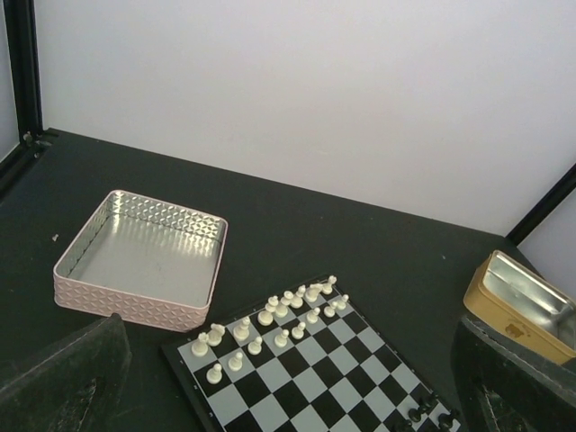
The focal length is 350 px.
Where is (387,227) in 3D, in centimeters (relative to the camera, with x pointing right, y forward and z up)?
(21.7, 78.0, -1.9)

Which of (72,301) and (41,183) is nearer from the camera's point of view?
(72,301)

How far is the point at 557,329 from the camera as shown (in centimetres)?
68.8

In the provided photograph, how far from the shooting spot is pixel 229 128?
0.708 metres

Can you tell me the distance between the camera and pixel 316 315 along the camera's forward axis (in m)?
0.476

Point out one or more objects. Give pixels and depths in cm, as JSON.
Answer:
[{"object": "board", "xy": [342, 369], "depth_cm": 43.9}]

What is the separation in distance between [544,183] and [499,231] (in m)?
0.174

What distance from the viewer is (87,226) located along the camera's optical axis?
1.434 ft

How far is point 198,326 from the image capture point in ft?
1.377

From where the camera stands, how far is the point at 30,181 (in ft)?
1.727

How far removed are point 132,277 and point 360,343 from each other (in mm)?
315

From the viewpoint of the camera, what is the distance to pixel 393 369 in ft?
1.532

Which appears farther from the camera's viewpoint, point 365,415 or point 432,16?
point 432,16

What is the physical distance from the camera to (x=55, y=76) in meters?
0.610

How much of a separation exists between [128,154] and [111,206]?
7.80 inches

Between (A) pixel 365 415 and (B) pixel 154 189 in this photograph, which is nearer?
(A) pixel 365 415

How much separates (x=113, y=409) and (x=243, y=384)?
0.320 m

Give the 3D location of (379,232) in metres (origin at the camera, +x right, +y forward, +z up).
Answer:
(0.192, 0.751, -0.030)
